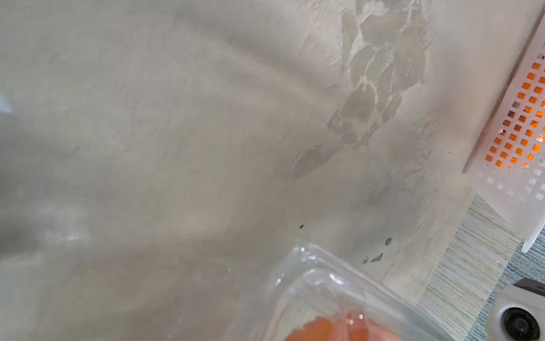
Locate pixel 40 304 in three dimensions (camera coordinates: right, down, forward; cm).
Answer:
(-6.2, 3.5, 11.1)

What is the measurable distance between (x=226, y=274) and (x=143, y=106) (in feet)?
0.28

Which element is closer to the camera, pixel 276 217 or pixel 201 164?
pixel 201 164

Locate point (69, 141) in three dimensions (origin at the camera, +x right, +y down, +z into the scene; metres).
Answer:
(-0.046, -0.006, 0.097)

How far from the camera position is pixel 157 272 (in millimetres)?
136

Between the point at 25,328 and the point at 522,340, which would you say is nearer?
the point at 25,328

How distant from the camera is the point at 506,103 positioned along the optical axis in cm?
37.6

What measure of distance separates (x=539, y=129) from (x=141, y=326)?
0.40 meters

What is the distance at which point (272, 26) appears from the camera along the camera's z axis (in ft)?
0.40

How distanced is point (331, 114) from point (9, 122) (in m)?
0.12

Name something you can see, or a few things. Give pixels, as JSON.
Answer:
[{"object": "container", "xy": [319, 284]}]

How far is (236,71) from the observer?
0.12m

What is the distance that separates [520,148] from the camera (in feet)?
1.17

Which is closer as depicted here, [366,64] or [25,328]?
[25,328]

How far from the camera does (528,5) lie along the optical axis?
305 mm

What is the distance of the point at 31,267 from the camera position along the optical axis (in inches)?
4.15

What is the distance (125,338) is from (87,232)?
0.05 metres

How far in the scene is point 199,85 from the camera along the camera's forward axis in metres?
0.11
